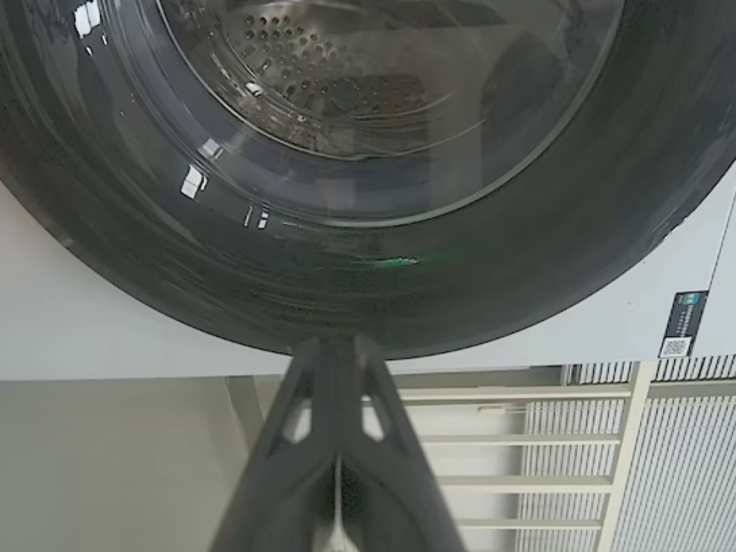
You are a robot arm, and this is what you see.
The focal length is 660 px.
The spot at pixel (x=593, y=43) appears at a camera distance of 17.2 inches.
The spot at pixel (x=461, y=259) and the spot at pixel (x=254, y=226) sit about 6.5 inches from each other.
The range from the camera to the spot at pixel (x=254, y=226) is 20.3 inches.
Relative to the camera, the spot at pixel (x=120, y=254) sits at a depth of 18.4 inches.
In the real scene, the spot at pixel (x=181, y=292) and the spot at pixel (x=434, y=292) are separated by 7.7 inches, point to point.
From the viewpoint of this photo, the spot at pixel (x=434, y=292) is 20.4 inches away.
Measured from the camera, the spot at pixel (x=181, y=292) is 19.1 inches away.
